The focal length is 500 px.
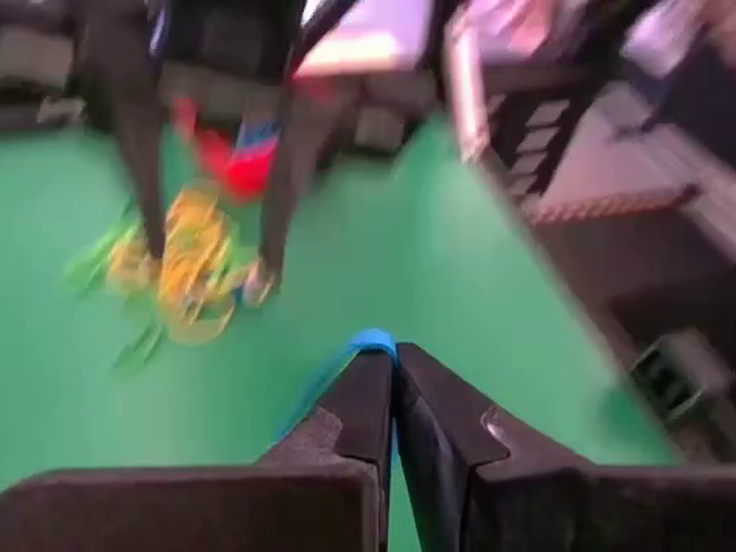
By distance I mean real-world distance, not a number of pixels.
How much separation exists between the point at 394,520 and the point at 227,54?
10.36 inches

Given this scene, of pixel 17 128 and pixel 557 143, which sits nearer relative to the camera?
pixel 17 128

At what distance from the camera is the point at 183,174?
1.574ft

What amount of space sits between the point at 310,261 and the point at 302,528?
39.1 cm

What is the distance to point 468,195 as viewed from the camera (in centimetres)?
50.5

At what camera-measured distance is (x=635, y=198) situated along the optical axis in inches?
78.61

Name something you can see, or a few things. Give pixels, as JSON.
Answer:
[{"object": "blue band", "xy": [368, 341]}]

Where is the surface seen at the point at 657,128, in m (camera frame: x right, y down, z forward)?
(1.327, -0.681, 2.339)

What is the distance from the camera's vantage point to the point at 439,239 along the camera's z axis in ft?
1.500

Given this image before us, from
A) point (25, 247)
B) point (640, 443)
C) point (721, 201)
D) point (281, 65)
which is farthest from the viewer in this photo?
point (721, 201)

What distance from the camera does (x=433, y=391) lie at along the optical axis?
80 mm

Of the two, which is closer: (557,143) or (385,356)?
(385,356)

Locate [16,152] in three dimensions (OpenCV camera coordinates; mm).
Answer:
(-353, -124, 478)

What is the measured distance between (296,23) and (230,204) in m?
0.277

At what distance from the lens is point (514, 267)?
445mm

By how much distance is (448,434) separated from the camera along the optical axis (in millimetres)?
67

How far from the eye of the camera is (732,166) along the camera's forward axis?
206.9 cm

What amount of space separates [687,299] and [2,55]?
32.30 inches
